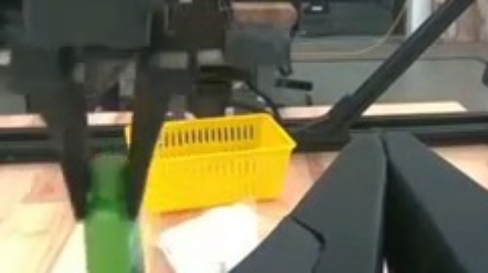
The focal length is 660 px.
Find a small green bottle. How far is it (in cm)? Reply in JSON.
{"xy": [112, 231], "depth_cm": 32.2}
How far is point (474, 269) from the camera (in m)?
0.062
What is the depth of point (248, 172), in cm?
63.1
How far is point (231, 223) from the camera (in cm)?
54.4
